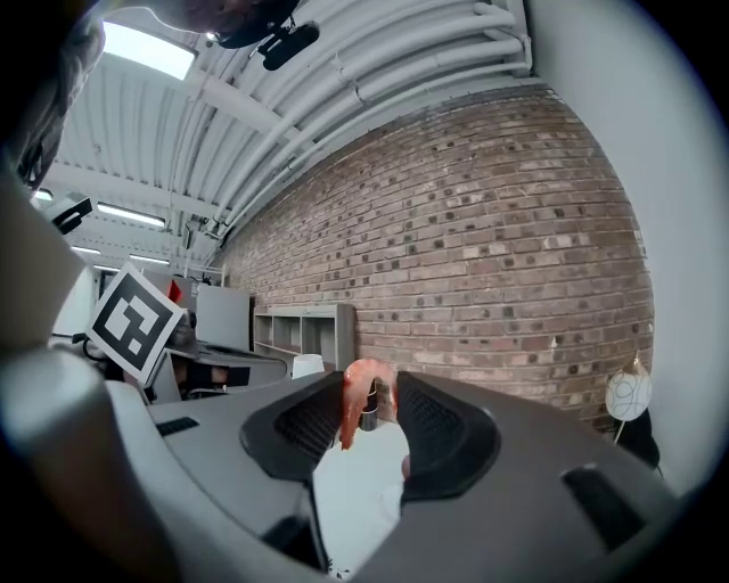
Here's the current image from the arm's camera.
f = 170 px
In the depth comparison of the pink shrimp located at column 353, row 402 and the surface at column 333, row 269, the closer one is the pink shrimp located at column 353, row 402.
By my estimate, the surface at column 406, row 237 is 75.5 centimetres from the camera.
The straight-line distance between the surface at column 303, row 211 and the pink shrimp located at column 353, row 402 is 140.4 centimetres.
Looking through the camera, the surface at column 327, row 401 is about 8.7 centimetres away.
Looking through the camera, the surface at column 235, row 207 is about 159.5 centimetres away.
The surface at column 303, row 211 sits 122.3 centimetres from the camera.
In this image, the depth of the surface at column 472, row 208 is roughly 60.8 centimetres.
The depth of the surface at column 387, row 361 is 74.4 centimetres.
